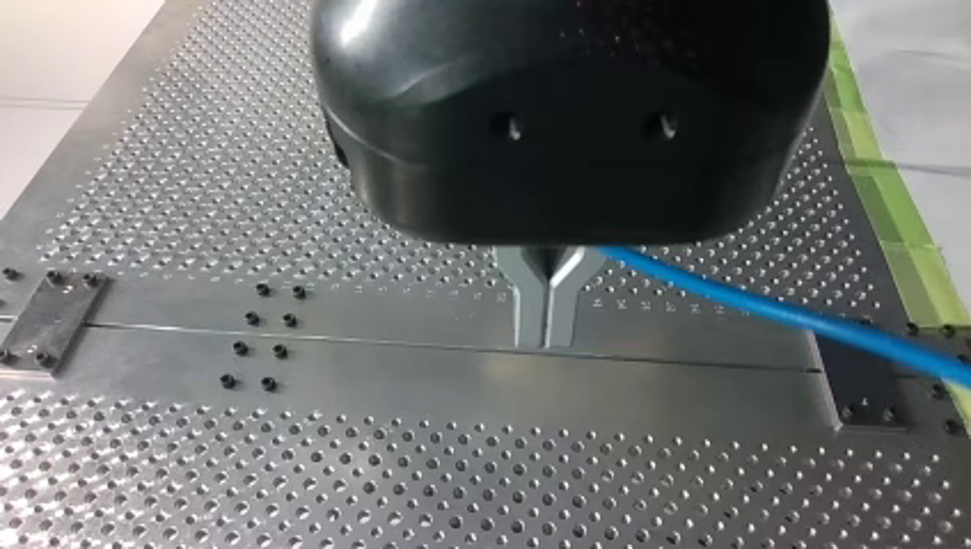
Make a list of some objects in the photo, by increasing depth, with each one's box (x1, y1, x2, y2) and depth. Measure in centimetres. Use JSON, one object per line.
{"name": "metal bracket plate", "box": [0, 270, 108, 375], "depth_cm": 53.6}
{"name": "green tape", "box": [824, 21, 971, 428], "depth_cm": 58.6}

